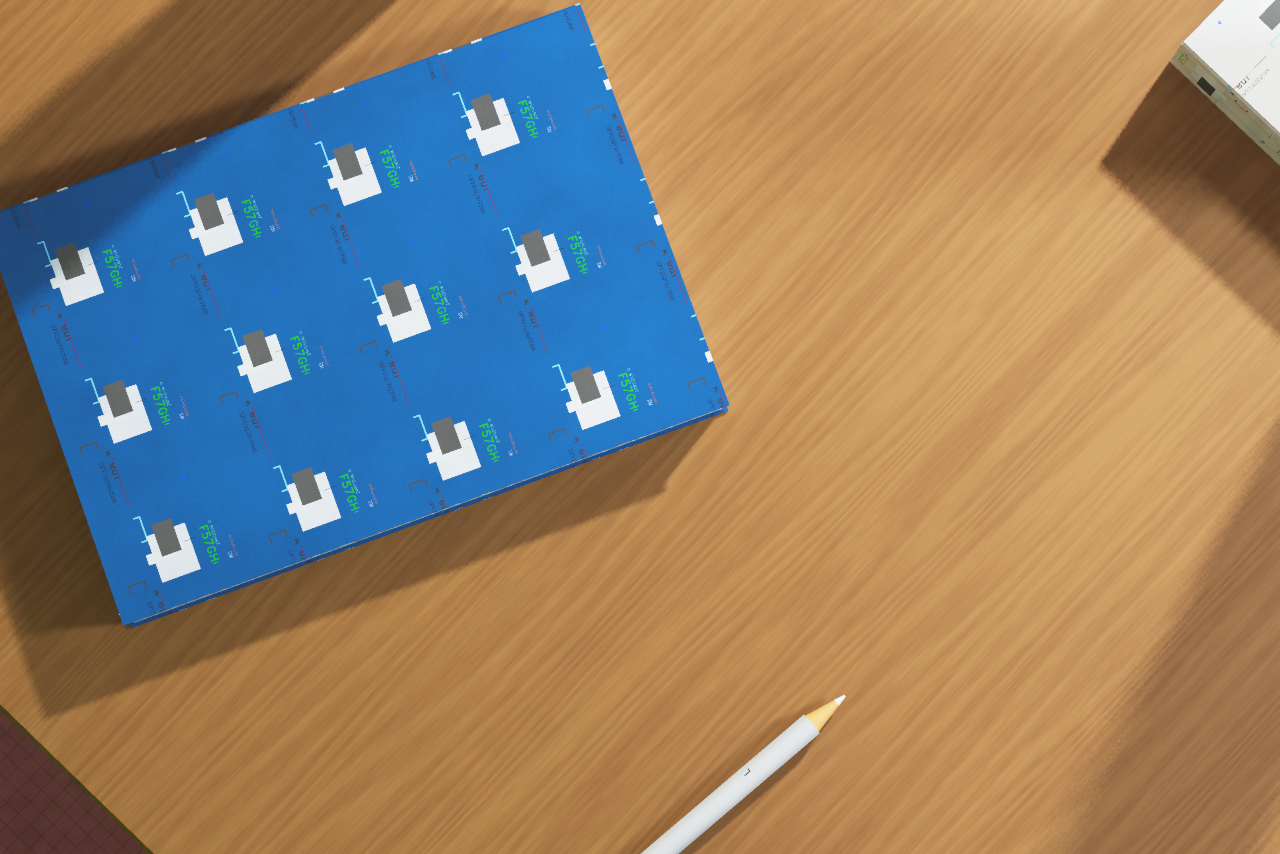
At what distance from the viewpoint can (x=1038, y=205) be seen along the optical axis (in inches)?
47.37

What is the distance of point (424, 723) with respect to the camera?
3.874 ft

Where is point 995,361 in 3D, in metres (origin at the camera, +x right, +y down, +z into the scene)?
(0.136, -0.025, 1.196)

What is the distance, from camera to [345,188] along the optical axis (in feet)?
3.890

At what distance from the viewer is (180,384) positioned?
1177mm

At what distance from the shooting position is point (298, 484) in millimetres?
1172

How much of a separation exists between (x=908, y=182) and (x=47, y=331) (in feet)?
1.094

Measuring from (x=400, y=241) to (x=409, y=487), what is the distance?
0.094m

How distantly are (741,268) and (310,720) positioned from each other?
9.38 inches

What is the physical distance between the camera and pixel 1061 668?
1.182 meters

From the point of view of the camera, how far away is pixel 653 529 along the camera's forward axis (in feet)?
3.901

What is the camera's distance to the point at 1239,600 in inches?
46.66

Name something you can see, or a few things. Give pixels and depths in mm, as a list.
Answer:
- book [355, 315]: 1180 mm

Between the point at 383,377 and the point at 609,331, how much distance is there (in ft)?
0.285

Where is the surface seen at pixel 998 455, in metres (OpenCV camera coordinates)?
(0.137, 0.011, 1.192)
